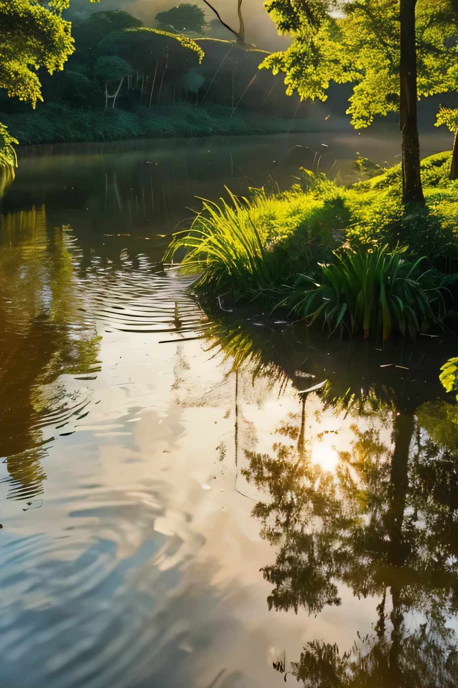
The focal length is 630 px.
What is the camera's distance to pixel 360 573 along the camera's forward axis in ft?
9.98

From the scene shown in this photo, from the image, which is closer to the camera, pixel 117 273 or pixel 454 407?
pixel 454 407

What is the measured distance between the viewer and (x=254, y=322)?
290 inches

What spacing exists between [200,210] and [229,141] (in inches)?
1200

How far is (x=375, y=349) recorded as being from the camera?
6374 mm

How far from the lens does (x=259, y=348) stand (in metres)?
6.49

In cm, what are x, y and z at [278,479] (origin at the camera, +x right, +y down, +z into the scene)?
(31, 84, 390)

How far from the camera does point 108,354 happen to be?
6.04 m

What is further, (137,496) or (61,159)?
(61,159)

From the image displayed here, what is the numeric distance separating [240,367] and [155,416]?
1398 millimetres

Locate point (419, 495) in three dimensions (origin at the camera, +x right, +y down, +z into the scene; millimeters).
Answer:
(1144, 907, 3763)

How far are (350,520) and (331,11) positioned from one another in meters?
13.2

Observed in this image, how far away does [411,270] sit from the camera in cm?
669

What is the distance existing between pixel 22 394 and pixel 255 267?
3.75 metres

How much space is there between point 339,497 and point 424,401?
1.75 m

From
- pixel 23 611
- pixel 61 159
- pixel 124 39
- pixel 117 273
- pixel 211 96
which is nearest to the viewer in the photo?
pixel 23 611

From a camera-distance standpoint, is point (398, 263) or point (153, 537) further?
point (398, 263)

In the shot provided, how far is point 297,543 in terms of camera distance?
329 cm

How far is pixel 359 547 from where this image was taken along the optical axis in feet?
10.7

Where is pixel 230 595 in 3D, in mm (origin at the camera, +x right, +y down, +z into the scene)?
(7, 1153, 2888)

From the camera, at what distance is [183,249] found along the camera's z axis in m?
11.4

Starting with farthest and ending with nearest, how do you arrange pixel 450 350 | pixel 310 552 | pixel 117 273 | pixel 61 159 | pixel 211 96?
pixel 211 96
pixel 61 159
pixel 117 273
pixel 450 350
pixel 310 552

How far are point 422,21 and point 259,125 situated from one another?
1542 inches
